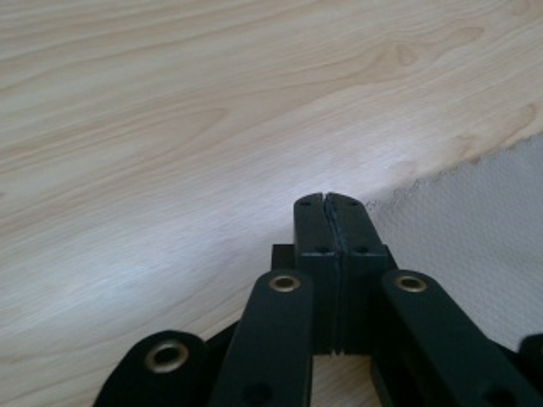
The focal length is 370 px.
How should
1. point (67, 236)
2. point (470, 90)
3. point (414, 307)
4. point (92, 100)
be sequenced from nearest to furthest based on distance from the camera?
point (414, 307) < point (67, 236) < point (92, 100) < point (470, 90)

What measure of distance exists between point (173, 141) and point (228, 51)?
59 millimetres

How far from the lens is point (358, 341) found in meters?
0.08

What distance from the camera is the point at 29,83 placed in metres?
0.17

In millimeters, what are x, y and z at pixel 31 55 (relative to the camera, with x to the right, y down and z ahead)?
(-113, -70, 178)

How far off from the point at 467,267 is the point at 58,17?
0.747 feet

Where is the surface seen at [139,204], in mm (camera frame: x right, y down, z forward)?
(-53, 0, 152)

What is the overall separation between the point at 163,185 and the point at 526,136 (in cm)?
18.0

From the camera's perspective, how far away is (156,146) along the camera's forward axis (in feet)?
0.54

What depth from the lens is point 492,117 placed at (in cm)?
18.5

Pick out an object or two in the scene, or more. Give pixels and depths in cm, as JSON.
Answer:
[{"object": "cloth", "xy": [540, 255], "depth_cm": 15.5}]

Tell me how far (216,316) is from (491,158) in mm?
148

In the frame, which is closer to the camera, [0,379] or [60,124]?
[0,379]

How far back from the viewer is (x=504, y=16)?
21.9 cm

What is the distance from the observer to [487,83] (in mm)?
195

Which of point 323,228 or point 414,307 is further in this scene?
point 323,228

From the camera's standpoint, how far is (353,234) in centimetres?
8.7

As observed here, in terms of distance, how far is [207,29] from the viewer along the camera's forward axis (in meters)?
0.19
